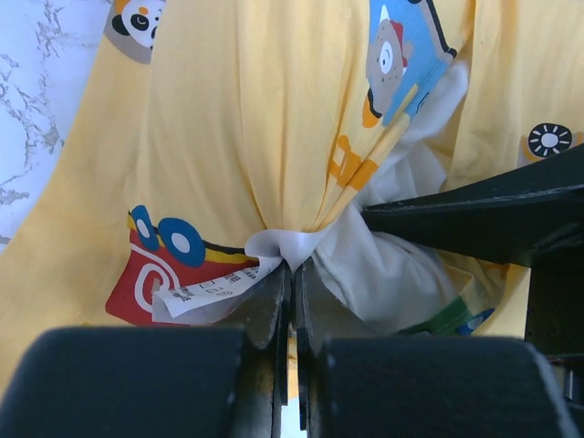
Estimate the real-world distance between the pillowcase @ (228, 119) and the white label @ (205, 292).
A straight line from the pillowcase @ (228, 119) to the white label @ (205, 292) would be 5.9 cm long.
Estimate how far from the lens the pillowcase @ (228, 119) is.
Seen from the camera, the pillowcase @ (228, 119) lies at a depth of 11.9 cm.
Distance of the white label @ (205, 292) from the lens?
The image puts the white label @ (205, 292) at a depth of 12.2 cm.
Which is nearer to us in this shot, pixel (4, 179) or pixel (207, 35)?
For pixel (4, 179) versus pixel (207, 35), closer to the camera is pixel (207, 35).
